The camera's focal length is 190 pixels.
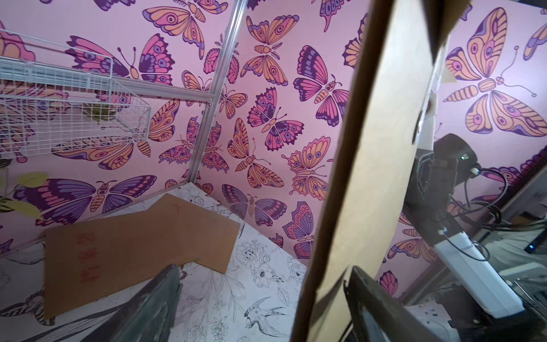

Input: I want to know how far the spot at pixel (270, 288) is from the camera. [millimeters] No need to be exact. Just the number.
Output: 639
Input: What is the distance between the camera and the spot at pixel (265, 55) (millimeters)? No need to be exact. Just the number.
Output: 728
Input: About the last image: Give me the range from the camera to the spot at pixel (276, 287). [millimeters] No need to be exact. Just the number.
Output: 651
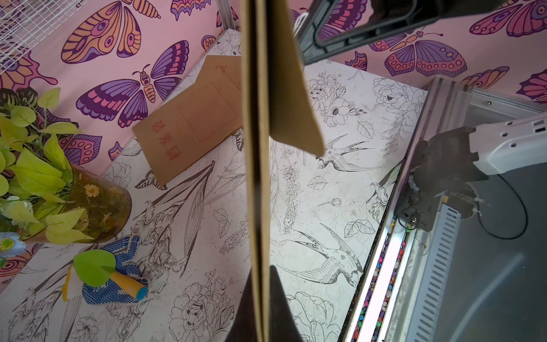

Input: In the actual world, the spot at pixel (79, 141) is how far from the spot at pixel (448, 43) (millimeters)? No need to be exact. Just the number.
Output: 955
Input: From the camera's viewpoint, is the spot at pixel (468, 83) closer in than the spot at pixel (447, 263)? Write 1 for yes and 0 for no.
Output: 0
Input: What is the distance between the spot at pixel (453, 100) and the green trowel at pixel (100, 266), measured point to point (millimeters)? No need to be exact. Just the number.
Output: 968
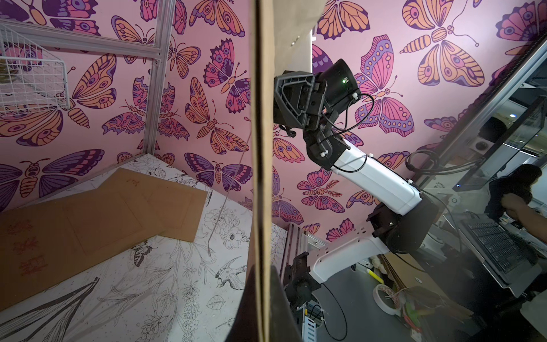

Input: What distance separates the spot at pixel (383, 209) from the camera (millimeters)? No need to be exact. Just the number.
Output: 425
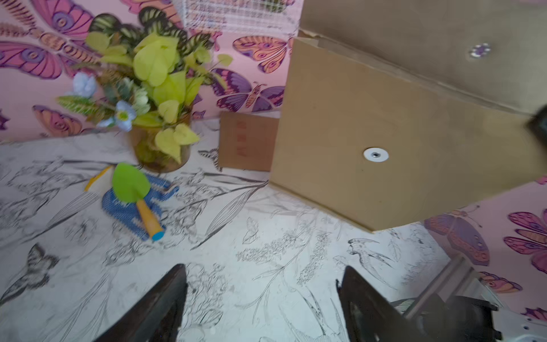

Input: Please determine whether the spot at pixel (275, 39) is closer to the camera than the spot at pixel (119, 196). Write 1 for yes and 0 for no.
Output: 0
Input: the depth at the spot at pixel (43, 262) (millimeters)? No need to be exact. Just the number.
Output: 352
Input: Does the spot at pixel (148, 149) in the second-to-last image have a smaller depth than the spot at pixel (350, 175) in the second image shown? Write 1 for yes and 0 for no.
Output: 0
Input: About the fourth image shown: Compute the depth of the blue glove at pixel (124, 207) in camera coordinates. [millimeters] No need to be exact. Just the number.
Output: 432
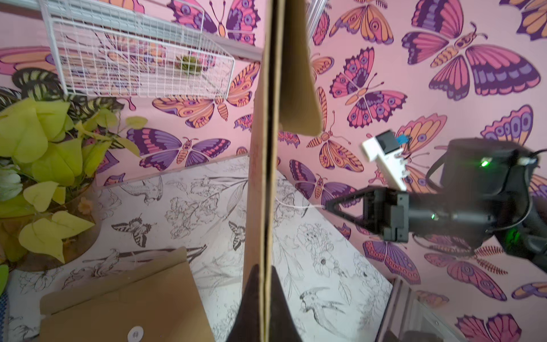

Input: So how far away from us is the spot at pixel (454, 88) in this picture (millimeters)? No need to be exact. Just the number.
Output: 489
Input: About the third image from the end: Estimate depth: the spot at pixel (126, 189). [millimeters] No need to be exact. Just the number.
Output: 663
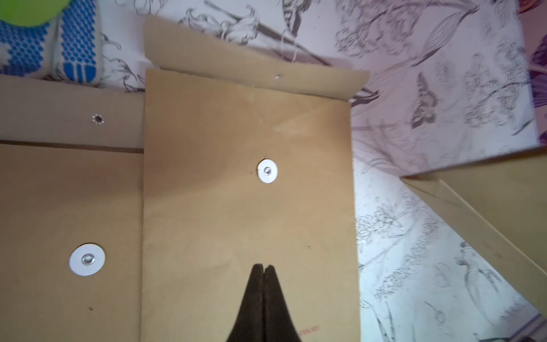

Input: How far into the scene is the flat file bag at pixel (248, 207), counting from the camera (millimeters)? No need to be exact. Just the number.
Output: 208
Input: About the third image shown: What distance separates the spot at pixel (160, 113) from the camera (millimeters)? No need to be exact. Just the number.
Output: 819
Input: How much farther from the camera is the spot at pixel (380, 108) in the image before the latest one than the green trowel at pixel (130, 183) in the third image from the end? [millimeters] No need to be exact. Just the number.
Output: 153
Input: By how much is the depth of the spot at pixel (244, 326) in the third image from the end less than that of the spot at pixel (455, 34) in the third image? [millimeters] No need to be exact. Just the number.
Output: 127
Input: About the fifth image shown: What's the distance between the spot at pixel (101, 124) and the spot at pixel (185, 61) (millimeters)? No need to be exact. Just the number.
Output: 225
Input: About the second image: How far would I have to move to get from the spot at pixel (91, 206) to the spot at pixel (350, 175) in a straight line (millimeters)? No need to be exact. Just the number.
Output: 593
